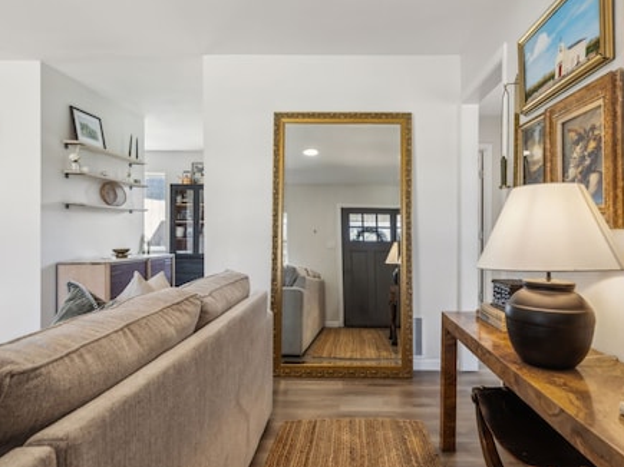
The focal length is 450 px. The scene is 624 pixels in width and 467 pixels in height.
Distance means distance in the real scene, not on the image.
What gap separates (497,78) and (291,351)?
96.1 inches

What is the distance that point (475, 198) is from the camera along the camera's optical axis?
344 cm

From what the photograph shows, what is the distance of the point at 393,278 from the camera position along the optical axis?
350cm

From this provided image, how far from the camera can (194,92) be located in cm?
459

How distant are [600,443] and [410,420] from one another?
189 centimetres

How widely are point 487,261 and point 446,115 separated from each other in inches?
90.3

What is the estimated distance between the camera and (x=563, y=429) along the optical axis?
3.31 ft

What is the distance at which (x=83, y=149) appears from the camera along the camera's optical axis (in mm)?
4318

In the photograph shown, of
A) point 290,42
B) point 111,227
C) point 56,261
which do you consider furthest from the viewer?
point 111,227

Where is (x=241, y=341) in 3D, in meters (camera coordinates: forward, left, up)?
(1.95, 0.29, -0.46)

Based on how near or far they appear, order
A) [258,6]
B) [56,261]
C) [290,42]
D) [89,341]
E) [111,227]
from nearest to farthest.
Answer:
[89,341]
[258,6]
[290,42]
[56,261]
[111,227]

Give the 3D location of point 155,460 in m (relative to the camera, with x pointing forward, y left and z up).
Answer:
(1.11, 0.36, -0.53)

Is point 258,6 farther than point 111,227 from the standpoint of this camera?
No

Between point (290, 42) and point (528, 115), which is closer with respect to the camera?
point (528, 115)

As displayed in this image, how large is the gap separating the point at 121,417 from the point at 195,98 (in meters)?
4.29

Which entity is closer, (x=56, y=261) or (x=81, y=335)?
(x=81, y=335)

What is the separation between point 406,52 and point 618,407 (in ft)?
9.81

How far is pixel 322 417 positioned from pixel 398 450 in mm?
575

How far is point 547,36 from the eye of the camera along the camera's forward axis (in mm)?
1888

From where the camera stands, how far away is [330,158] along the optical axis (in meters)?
3.51

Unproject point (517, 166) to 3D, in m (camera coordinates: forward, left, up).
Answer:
(2.27, -1.07, 0.35)

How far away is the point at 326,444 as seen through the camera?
2352mm

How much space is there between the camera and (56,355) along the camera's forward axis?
3.13 ft
